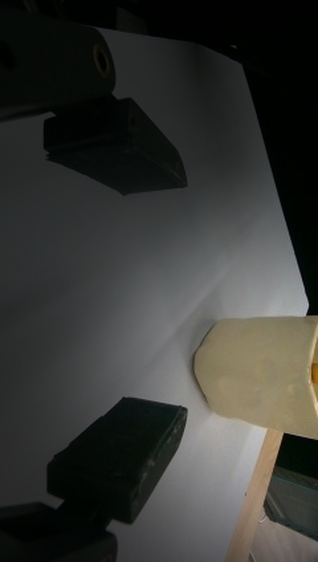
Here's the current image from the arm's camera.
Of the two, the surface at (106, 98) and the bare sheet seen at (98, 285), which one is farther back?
bare sheet seen at (98, 285)
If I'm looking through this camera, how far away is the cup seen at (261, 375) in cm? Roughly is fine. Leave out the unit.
23
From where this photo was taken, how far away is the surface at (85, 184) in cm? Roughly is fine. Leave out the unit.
21
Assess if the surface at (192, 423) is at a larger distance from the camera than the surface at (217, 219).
No
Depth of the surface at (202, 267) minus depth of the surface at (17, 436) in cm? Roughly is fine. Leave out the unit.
16
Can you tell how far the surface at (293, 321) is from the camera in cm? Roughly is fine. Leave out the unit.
26
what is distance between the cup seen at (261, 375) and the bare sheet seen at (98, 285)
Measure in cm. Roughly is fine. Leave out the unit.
15
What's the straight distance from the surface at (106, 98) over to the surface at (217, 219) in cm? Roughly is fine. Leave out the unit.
30
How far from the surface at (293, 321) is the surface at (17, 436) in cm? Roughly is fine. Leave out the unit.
23
